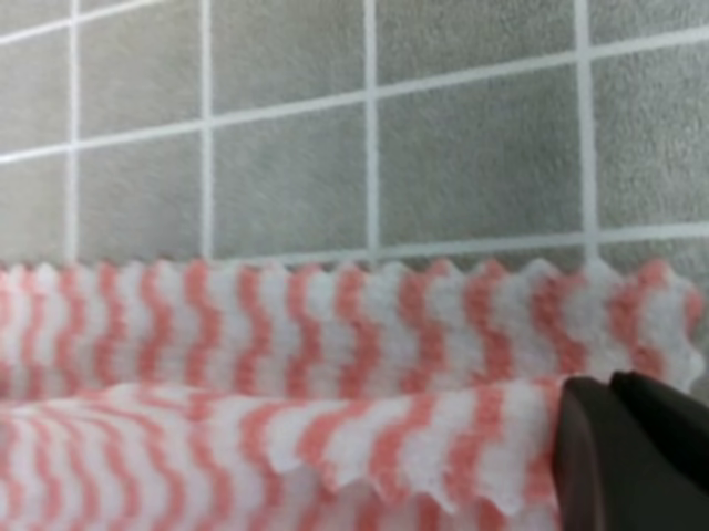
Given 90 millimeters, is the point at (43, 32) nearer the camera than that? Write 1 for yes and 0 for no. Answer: 0
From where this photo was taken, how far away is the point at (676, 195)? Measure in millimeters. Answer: 132 millimeters
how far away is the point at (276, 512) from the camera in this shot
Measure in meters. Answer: 0.16 meters
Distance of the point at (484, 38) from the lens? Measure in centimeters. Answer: 15 centimeters
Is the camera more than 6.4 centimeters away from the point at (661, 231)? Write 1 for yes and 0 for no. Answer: 1
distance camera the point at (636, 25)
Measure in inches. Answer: 5 inches
